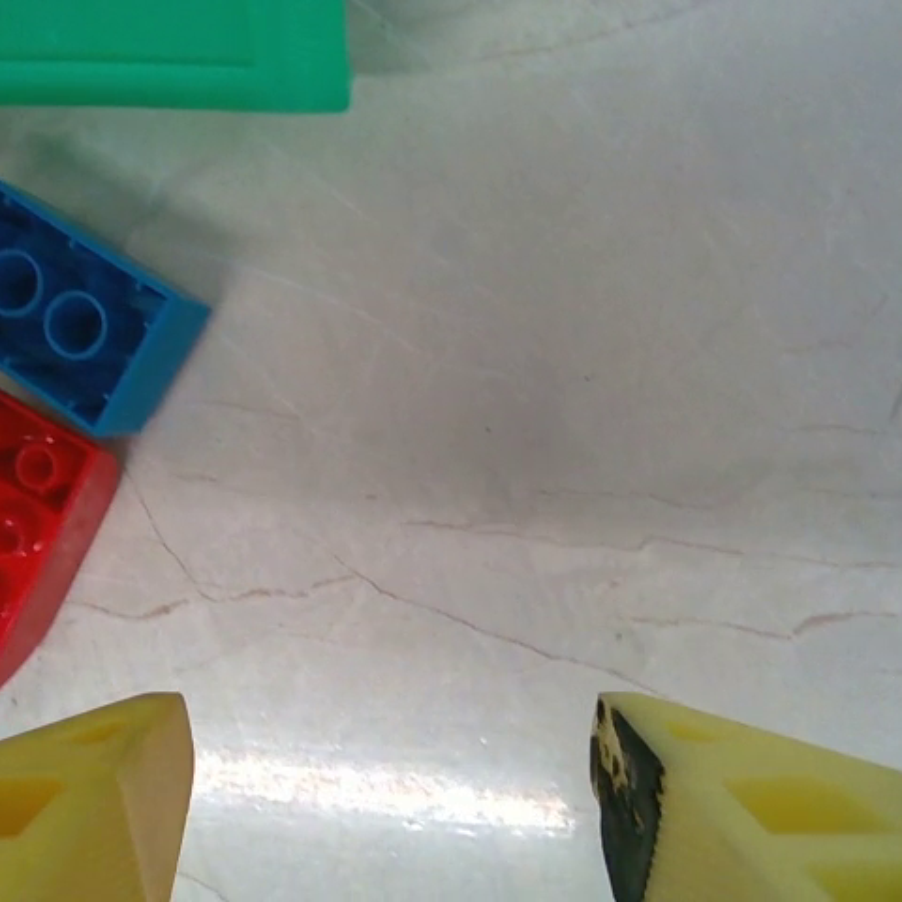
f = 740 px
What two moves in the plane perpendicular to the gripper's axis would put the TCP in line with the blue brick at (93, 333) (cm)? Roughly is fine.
6 centimetres left, 3 centimetres up
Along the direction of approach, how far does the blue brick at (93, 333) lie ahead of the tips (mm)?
75 millimetres
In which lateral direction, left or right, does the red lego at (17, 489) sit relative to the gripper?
left
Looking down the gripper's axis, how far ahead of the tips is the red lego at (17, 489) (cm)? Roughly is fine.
6 centimetres
